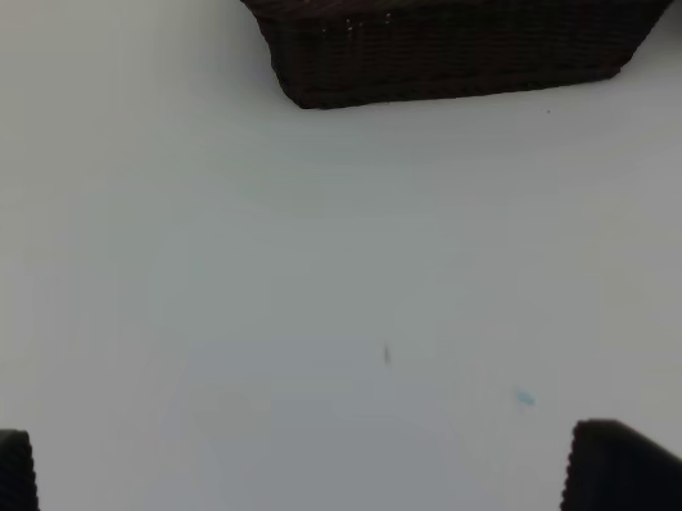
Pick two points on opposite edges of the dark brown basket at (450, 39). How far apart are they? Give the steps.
Actual size ≈ 23.6 cm
Edge pixels: (260, 27), (650, 27)
Apparent size = 650 - 260 = 390 px
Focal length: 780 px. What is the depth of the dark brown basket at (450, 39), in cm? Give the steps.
Distance from the camera = focal length × actual size / apparent size = 780 × 23.6 / 390 = 47.2 cm
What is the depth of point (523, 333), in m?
0.413
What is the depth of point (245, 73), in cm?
54.7
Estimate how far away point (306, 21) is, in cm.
43.4
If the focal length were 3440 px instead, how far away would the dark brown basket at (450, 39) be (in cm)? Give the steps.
Distance from the camera = focal length × actual size / apparent size = 3440 × 23.6 / 390 = 208.2 cm
